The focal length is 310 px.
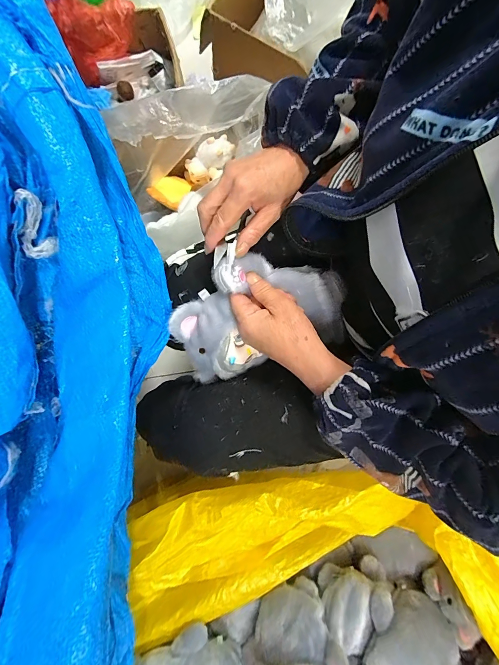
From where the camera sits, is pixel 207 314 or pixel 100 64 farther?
pixel 100 64

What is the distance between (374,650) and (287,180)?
29.62 inches

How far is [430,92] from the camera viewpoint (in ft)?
0.57

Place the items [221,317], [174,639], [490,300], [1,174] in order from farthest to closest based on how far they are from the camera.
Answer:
[174,639] → [221,317] → [1,174] → [490,300]

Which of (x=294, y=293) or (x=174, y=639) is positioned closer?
(x=294, y=293)

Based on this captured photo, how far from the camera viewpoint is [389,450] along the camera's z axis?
0.865ft

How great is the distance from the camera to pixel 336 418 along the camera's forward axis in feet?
0.86

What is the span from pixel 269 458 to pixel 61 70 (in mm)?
409

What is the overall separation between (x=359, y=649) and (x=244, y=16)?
120.6 cm

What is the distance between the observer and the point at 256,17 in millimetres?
582

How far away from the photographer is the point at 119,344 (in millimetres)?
249

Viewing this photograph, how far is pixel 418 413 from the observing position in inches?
10.33

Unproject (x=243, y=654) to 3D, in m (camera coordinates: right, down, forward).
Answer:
(-0.010, 0.553, 0.591)

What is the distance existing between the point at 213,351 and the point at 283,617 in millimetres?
547

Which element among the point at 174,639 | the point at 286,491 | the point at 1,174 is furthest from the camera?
the point at 174,639

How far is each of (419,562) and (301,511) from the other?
331 millimetres

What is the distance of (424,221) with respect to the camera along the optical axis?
0.20 m

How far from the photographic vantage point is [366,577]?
24.01 inches

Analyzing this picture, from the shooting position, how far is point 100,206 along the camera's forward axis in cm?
24.5

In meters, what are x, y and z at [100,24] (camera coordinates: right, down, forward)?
(-0.312, -0.650, 0.590)

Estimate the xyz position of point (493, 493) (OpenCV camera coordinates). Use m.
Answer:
(0.182, 0.117, 0.238)

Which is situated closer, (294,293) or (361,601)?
(294,293)

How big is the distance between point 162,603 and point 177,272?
0.58m
